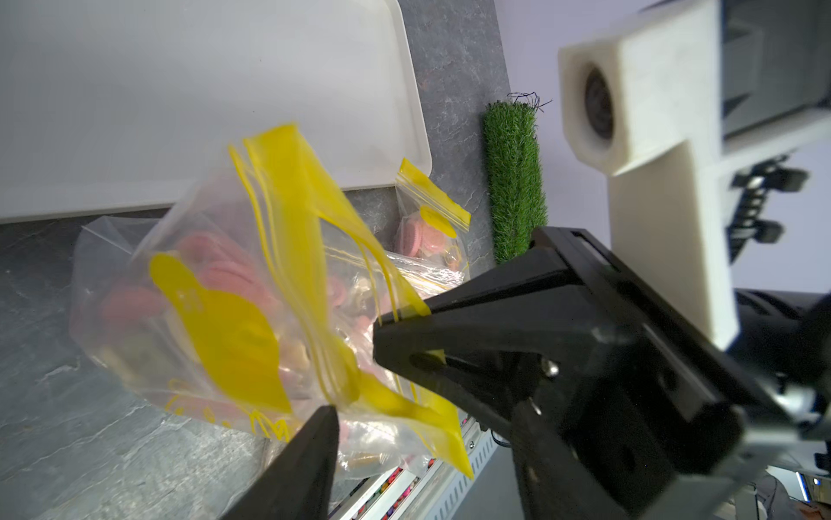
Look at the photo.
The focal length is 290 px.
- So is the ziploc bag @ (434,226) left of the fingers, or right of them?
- right
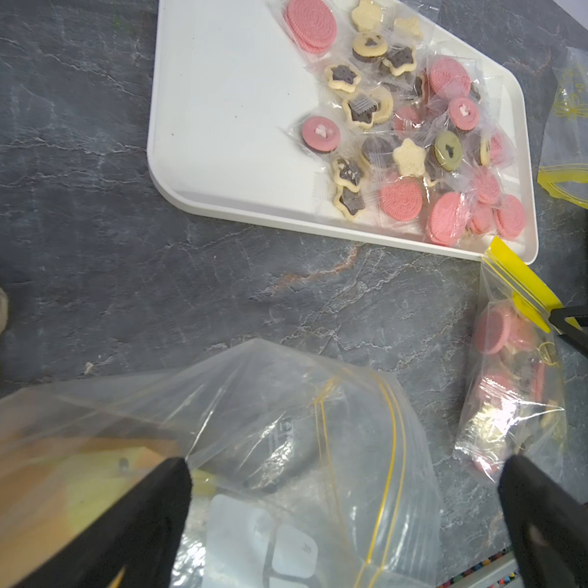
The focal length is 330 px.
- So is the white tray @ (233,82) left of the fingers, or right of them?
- left
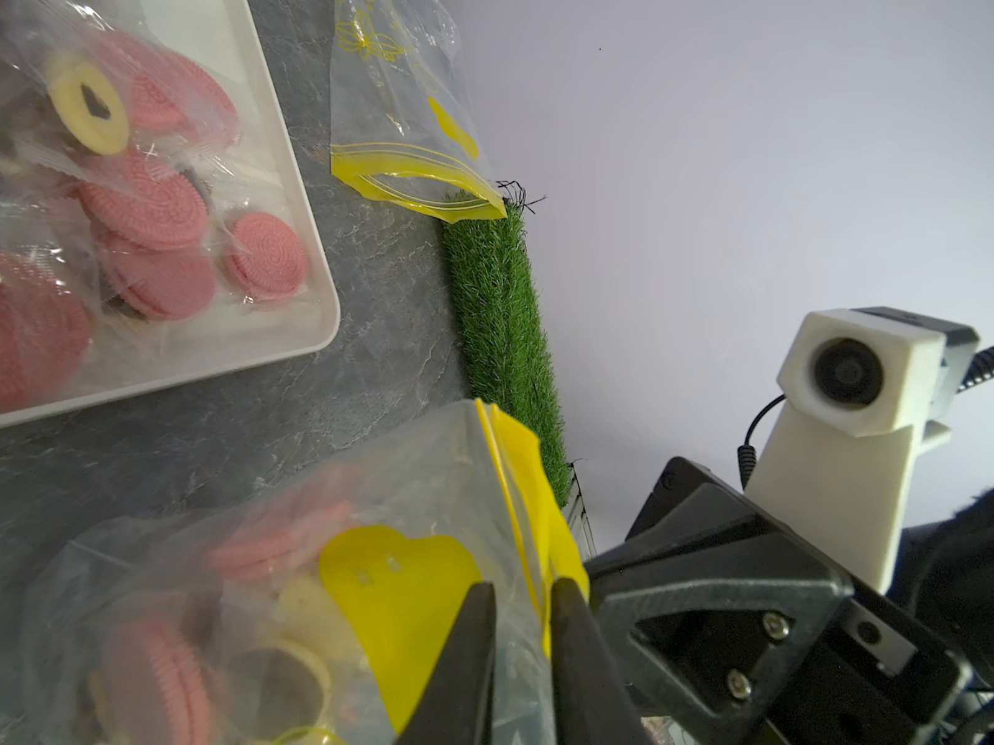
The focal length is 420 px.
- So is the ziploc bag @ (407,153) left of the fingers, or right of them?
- left
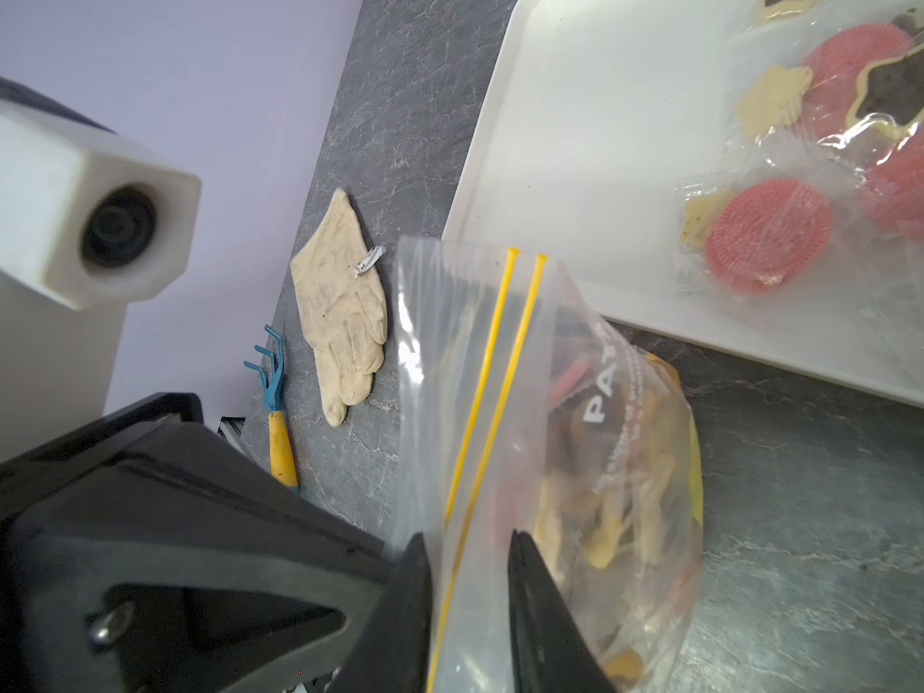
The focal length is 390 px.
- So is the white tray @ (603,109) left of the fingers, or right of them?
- right
